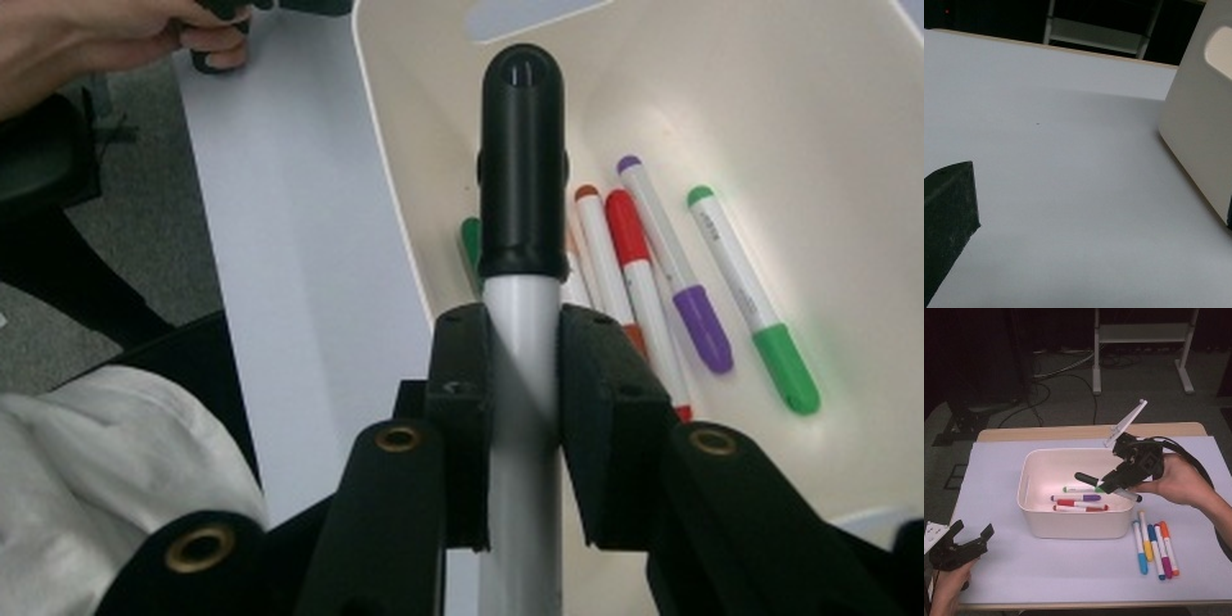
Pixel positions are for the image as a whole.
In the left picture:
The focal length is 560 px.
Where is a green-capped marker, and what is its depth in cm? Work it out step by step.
Pixel: (750, 301)
Edges: (695, 188), (809, 415)
Size in the image = sqrt((809 - 695)^2 + (415 - 188)^2) = 254 px
Real size: about 13.4 cm
Distance = focal length * real size / size in the image = 560 * 13.4 / 254 = 29.5 cm
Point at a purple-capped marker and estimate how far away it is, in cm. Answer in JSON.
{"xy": [678, 270], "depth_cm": 29.9}
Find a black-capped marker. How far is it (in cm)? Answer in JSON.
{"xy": [522, 232], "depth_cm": 10.5}
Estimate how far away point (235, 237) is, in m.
0.36
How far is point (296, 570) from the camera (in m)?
0.06
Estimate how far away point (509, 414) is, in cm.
9.6
